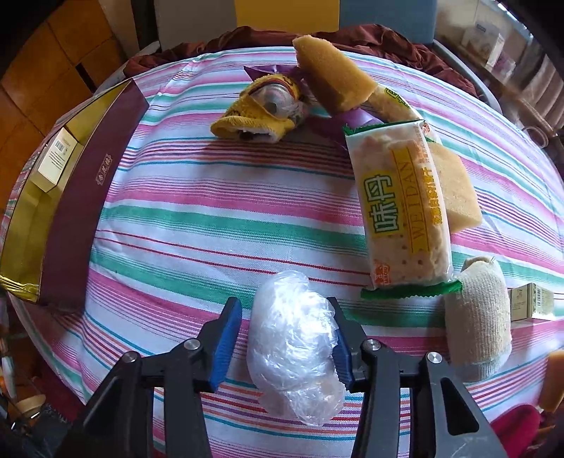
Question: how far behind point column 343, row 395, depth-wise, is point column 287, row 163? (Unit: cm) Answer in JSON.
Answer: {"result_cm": 7.0}

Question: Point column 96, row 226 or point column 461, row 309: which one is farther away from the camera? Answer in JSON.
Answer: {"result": "point column 96, row 226"}

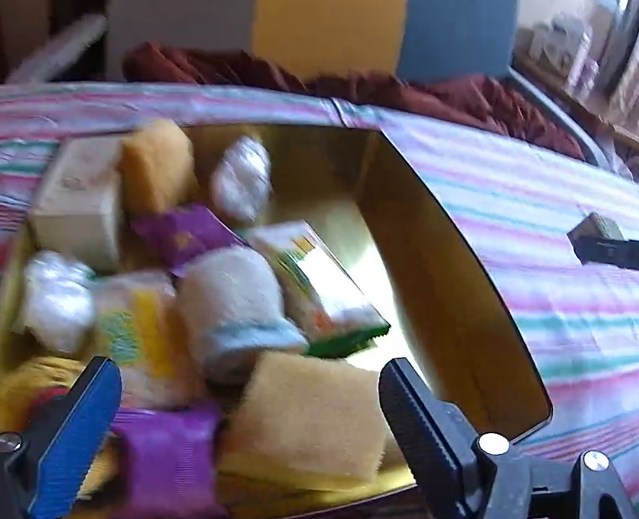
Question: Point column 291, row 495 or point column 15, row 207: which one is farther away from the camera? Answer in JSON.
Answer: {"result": "point column 15, row 207"}

